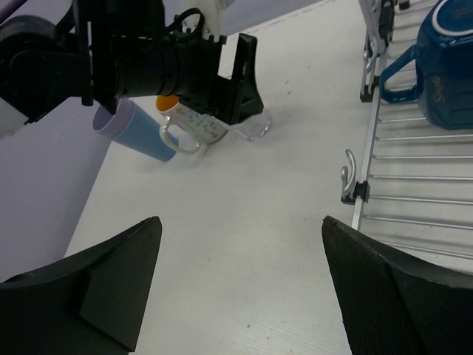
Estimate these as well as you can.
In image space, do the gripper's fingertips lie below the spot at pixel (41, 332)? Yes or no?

No.

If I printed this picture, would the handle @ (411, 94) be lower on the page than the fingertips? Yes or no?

No.

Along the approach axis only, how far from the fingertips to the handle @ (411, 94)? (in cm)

I'd say 18.8 centimetres.

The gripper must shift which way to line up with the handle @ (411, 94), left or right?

Right, no doubt.

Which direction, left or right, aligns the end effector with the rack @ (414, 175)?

The rack @ (414, 175)? right.

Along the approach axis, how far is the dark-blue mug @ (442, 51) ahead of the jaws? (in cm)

About 14.0 centimetres.

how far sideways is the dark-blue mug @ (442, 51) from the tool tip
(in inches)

Something like 6.2 inches to the right.

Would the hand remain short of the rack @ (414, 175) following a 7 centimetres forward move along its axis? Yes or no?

yes

